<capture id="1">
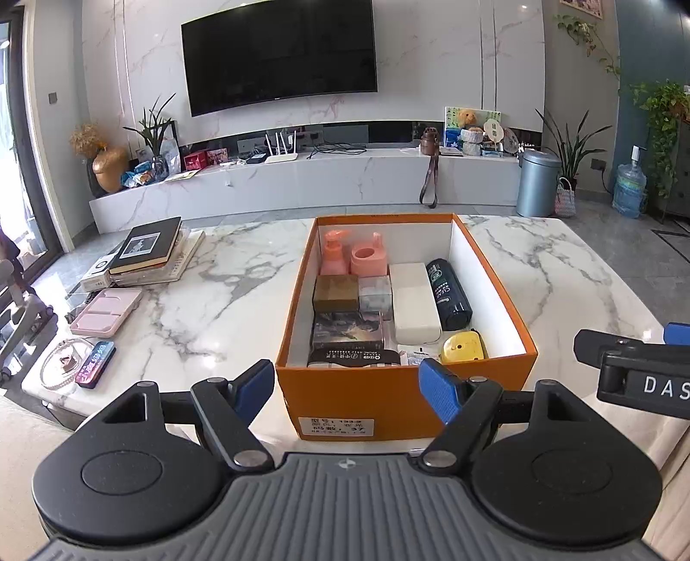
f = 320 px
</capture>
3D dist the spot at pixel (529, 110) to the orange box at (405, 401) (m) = 2.27
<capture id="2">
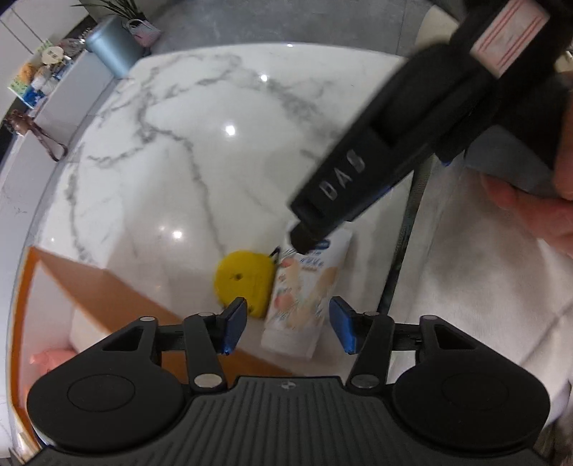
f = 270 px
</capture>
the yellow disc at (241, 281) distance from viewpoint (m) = 0.22
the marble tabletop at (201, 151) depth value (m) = 0.30
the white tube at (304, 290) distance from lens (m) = 0.20
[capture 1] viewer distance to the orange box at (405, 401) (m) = 0.26
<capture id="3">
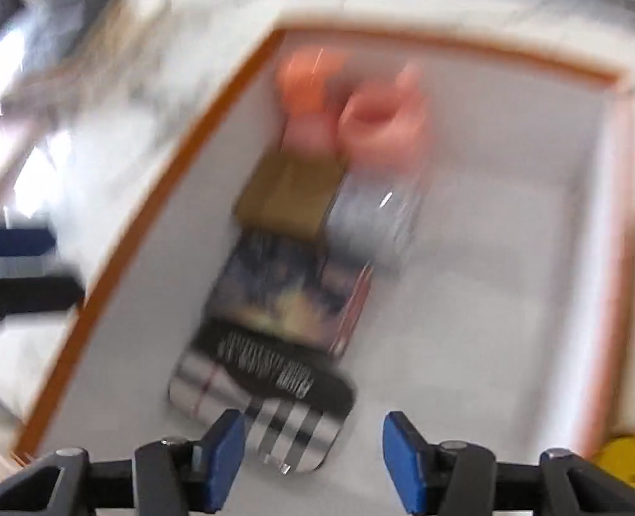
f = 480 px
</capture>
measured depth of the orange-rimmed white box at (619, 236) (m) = 0.17
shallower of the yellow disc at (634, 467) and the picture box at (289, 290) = yellow disc
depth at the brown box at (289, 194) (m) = 0.30
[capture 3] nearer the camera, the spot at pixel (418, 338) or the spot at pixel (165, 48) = spot at pixel (418, 338)
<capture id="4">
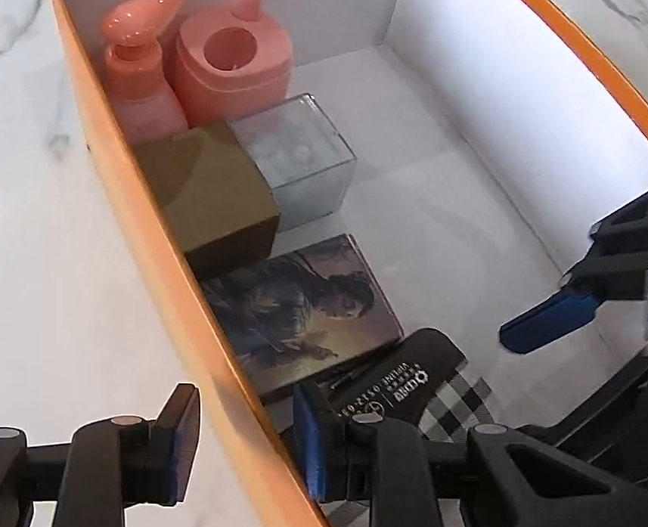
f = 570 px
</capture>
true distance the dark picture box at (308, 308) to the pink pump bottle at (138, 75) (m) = 0.12
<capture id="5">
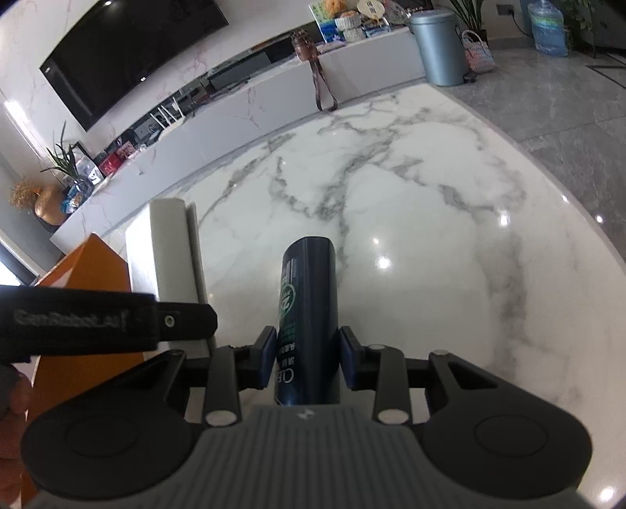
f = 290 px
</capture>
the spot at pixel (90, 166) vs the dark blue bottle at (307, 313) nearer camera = dark blue bottle at (307, 313)
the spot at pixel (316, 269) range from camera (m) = 0.15
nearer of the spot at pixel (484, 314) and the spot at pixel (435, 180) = spot at pixel (484, 314)
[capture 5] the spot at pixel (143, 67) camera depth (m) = 1.25
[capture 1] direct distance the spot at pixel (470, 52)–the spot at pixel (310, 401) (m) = 2.17
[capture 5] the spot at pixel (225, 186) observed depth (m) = 0.41
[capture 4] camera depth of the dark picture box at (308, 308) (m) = 0.25
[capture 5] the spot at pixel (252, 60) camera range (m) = 1.47
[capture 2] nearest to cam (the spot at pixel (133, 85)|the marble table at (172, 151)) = marble table at (172, 151)
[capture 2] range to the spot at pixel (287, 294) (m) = 0.20
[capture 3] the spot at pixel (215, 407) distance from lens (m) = 0.26
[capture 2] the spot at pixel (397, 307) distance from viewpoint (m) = 0.19
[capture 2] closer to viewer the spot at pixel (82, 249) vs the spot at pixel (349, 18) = spot at pixel (82, 249)
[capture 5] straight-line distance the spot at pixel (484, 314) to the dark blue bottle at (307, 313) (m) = 0.12
